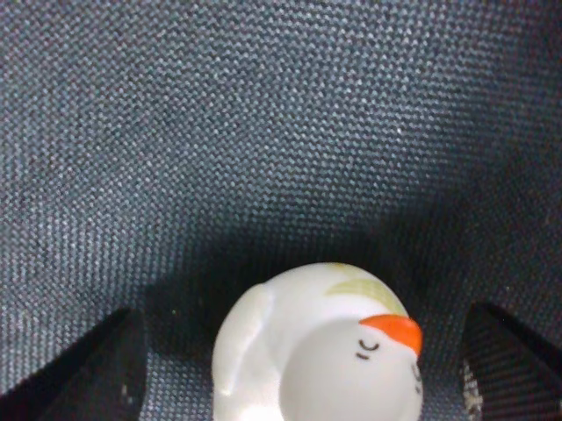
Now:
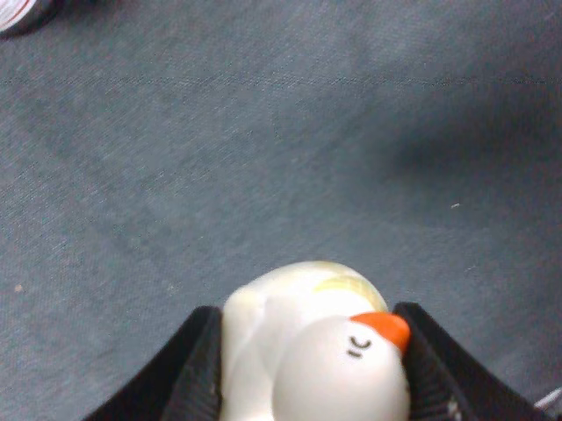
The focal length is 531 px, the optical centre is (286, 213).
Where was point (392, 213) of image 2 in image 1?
out of view
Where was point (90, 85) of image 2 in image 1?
out of view
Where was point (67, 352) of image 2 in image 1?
out of view
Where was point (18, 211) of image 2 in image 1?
out of view
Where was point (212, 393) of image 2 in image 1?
on the gripper
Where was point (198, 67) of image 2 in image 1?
out of view
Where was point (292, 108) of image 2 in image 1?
out of view
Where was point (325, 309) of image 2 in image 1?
moved
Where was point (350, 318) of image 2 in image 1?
moved
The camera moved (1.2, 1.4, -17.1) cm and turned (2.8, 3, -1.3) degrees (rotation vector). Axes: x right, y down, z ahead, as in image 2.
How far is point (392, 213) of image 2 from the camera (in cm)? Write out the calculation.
Match in image 1: out of view, so can't triangulate
Depth by eye ≈ 30.4 cm
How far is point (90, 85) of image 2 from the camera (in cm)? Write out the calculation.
Match in image 1: out of view, so can't triangulate
Depth by eye ≈ 27.2 cm
